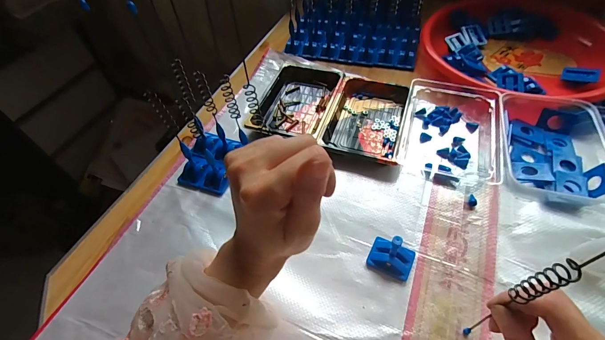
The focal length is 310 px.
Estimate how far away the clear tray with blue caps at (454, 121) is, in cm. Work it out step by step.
Edges: (460, 85), (460, 189)
Real size ≈ 14.1 cm
Size in the image = 189 - 85 = 104 px
Distance = focal length · real size / size in the image = 310 · 14.1 / 104 = 42.0 cm
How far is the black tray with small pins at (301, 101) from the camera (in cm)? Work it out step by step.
Edges: (245, 126), (344, 75)
Real size ≈ 17.6 cm
Size in the image = √((344 - 245)² + (126 - 75)²) = 111 px
Distance = focal length · real size / size in the image = 310 · 17.6 / 111 = 49.2 cm
